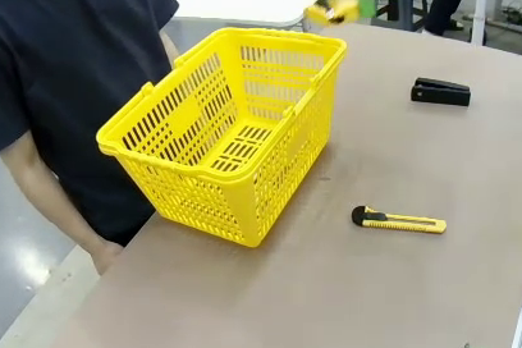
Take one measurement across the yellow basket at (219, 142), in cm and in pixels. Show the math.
Real span ≈ 27.5 cm
Edges: (170, 74), (310, 166)
Span in pixels = √((310 − 170)² + (166 − 74)²) = 168 px
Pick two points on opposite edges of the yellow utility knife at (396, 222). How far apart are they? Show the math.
Real span ≈ 14.4 cm
Edges: (352, 214), (445, 231)
Span in pixels = √((445 − 352)² + (231 − 214)²) = 95 px
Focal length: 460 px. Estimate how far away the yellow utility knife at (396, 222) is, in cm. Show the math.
Depth = focal length × real span ÷ span in pixels = 460 × 14.4 ÷ 95 = 69.7 cm
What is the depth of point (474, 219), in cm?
68.9
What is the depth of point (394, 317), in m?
0.60
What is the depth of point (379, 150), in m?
0.81
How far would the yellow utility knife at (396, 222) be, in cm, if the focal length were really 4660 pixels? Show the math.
Depth = focal length × real span ÷ span in pixels = 4660 × 14.4 ÷ 95 = 706.4 cm
